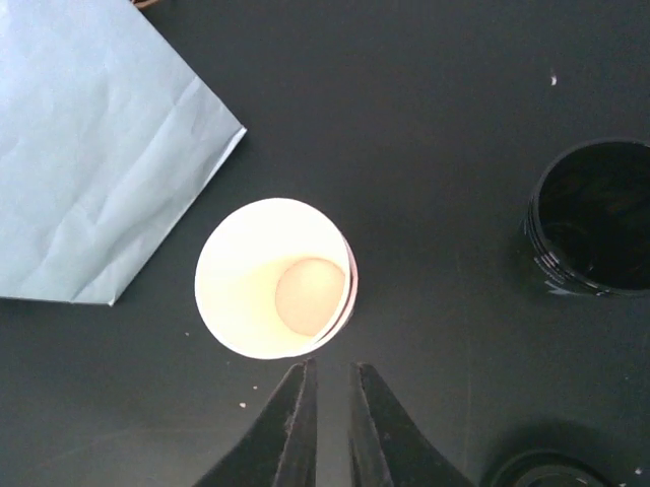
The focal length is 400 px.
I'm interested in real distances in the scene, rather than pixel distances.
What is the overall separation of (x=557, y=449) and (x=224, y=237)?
0.27 m

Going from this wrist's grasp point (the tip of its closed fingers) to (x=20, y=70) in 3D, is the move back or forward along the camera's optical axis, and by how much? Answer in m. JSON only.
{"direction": "forward", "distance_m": 0.110}

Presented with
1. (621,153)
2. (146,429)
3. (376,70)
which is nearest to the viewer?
(621,153)

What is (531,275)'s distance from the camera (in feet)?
0.92

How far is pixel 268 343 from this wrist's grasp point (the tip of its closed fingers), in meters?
0.15

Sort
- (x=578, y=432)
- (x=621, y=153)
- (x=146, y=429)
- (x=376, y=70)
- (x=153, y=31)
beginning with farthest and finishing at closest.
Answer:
(x=376, y=70) → (x=146, y=429) → (x=578, y=432) → (x=153, y=31) → (x=621, y=153)

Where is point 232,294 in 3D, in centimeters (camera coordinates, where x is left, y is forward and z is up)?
(5.7, 25.5, -3.2)

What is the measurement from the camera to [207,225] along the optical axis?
1.231 feet

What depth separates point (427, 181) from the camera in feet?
1.13

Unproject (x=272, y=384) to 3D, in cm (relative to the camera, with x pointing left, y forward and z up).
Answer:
(4.0, 32.8, -11.5)

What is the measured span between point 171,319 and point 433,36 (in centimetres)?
36.2

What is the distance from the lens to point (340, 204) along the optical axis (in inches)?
13.94

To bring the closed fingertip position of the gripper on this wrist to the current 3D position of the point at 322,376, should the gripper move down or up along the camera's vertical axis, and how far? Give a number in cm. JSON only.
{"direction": "down", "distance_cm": 7.4}

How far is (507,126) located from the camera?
0.34 metres

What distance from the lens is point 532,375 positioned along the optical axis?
11.49 inches

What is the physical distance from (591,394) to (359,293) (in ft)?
0.60

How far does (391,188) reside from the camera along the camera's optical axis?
0.35 m

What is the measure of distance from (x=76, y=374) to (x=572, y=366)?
419mm

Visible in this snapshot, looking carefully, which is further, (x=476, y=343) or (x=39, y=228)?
(x=476, y=343)

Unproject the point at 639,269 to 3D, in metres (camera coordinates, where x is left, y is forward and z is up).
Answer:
(-0.196, 0.242, -0.015)

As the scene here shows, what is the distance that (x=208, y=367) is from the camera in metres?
0.34

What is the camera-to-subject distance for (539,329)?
0.30 m

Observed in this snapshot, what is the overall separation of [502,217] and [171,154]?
10.75 inches

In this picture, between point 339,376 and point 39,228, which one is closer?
point 39,228

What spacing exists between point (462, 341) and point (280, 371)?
0.15m

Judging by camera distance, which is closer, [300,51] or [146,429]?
[146,429]

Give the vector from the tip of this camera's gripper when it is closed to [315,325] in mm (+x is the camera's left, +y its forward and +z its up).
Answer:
(7, 222, -31)
